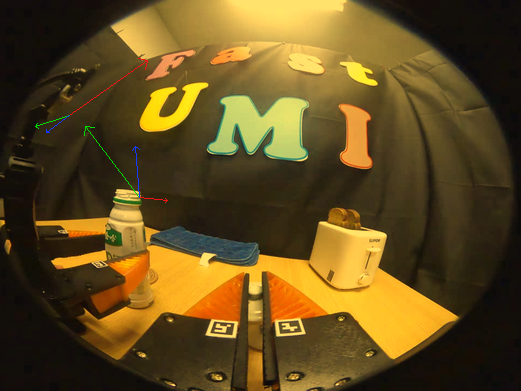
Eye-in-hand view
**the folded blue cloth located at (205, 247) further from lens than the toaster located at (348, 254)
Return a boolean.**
true

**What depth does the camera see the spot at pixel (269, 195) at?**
roughly 59.2 cm

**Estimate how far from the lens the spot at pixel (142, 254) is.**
roughly 15.3 cm

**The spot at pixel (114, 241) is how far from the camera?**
roughly 14.3 cm

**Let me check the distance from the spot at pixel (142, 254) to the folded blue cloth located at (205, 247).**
roughly 34.9 cm

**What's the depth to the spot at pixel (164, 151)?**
roughly 62.0 cm

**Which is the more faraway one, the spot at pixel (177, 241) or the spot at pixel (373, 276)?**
the spot at pixel (177, 241)

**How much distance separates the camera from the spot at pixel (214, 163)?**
roughly 60.8 cm

